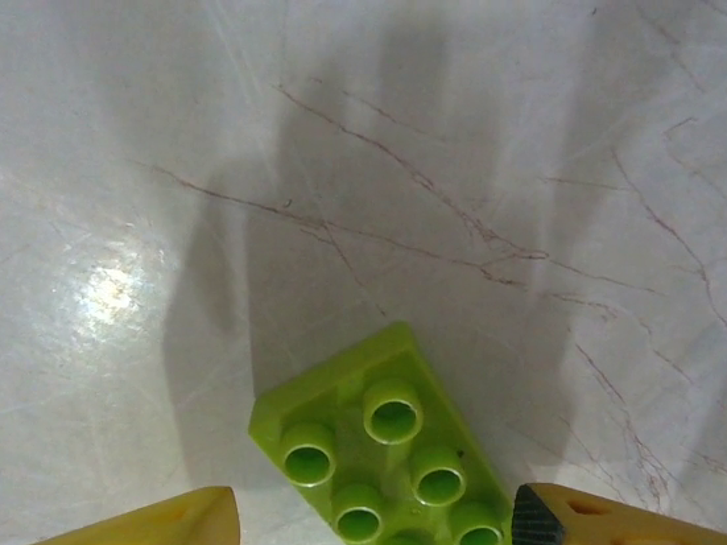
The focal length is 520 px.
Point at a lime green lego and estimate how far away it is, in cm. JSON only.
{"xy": [367, 434], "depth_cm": 8.6}
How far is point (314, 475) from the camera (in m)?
0.085
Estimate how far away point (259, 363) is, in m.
0.091
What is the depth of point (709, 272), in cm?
8.8
